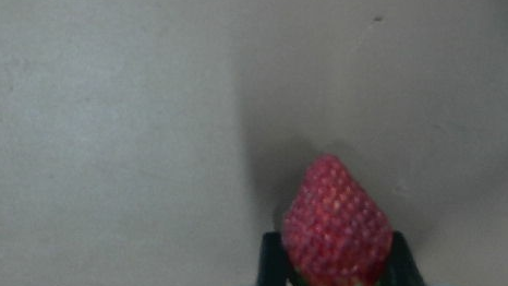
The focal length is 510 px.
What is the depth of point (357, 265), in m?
0.13
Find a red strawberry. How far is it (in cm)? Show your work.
Location: (337, 234)
Edges: (288, 212), (385, 259)
Size in pixels = sqrt((385 - 288)**2 + (259 - 212)**2) = 108 px
Actual size ~ 2.9 cm
Distance = focal length * actual size / size in pixels = 510 * 2.9 / 108 = 13.7 cm
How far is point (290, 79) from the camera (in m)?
0.15
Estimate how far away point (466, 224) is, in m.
0.16
